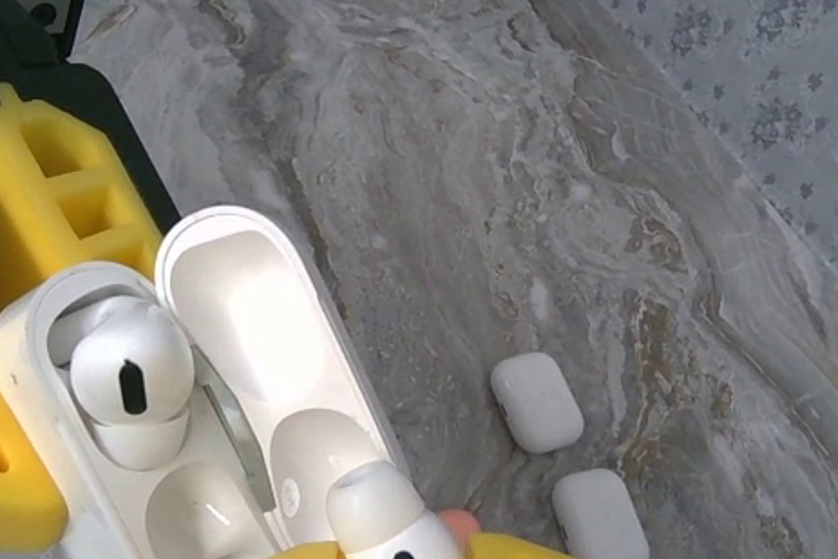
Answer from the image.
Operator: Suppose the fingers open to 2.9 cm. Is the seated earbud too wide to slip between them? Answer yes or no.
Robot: No
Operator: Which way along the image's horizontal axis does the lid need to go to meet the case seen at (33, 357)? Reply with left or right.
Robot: Left
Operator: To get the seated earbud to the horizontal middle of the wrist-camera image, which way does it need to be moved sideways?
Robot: Right
